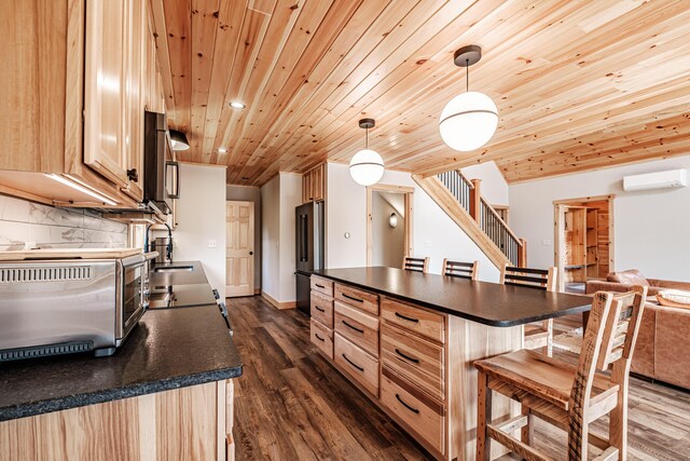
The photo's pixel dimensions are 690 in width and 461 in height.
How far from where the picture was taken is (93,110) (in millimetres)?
759

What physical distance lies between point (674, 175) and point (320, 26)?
20.5ft

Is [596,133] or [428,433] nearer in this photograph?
[428,433]

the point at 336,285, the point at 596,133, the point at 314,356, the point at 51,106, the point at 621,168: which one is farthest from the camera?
the point at 621,168

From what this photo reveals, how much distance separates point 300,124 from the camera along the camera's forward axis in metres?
3.53

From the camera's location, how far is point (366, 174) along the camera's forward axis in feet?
10.4

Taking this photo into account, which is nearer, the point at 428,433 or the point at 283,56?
the point at 428,433

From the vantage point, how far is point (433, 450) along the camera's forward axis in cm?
181

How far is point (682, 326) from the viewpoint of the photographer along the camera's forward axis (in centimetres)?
257

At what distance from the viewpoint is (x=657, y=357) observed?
2.74m

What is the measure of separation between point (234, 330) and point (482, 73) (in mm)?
4091

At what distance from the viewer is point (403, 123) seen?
138 inches

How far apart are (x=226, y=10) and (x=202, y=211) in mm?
3726

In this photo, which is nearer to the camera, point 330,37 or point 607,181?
point 330,37

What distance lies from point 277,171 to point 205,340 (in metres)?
4.94

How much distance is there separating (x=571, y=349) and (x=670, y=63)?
9.10ft

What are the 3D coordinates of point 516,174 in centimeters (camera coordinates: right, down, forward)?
(408, -133, 764)

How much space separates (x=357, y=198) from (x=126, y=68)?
4.27 metres

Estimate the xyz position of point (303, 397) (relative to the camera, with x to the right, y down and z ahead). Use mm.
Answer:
(-329, 1325, 2555)

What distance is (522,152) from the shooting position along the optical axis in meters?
4.88

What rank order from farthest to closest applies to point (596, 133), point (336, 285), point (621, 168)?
point (621, 168)
point (596, 133)
point (336, 285)

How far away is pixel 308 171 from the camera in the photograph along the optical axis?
566 centimetres

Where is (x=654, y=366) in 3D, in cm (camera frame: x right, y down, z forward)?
(264, 116, 275)
